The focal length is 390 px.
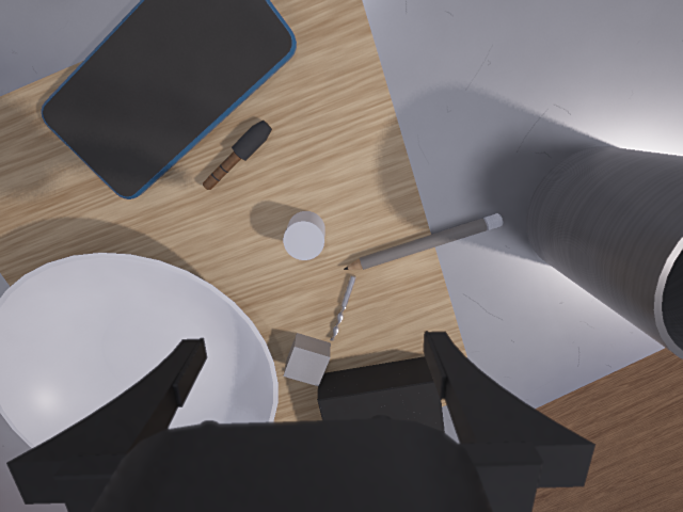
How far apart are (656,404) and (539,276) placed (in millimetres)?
1404

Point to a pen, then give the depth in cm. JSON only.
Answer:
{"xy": [427, 242], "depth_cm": 25.5}

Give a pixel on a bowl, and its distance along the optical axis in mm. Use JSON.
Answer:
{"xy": [118, 337], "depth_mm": 280}

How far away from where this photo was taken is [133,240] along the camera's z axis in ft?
0.852

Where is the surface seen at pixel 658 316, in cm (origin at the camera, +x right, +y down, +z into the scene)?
(13.0, 2.5, 16.0)

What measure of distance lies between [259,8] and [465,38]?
0.378 ft

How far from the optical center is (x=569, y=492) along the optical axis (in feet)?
4.575

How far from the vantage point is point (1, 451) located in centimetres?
32.0

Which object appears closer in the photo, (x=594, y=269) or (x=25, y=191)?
(x=594, y=269)

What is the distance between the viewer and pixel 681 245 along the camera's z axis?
0.149 metres

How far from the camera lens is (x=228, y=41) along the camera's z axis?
0.699ft

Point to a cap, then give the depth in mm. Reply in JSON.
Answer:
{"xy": [304, 236], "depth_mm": 234}

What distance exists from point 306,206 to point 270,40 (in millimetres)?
96

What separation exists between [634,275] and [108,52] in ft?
0.927

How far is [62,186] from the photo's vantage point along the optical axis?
24.6 centimetres

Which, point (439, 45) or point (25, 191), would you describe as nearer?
point (439, 45)

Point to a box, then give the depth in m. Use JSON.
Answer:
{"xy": [382, 393], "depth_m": 0.270}

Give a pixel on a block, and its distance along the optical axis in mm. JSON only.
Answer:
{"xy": [307, 360], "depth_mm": 273}

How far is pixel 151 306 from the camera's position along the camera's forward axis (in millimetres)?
272

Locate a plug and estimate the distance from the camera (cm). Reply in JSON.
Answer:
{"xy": [240, 152], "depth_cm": 23.0}

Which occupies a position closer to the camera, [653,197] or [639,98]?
[653,197]

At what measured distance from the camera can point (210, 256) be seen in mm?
265

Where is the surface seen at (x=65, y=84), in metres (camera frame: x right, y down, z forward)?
(-0.154, -0.096, 0.219)
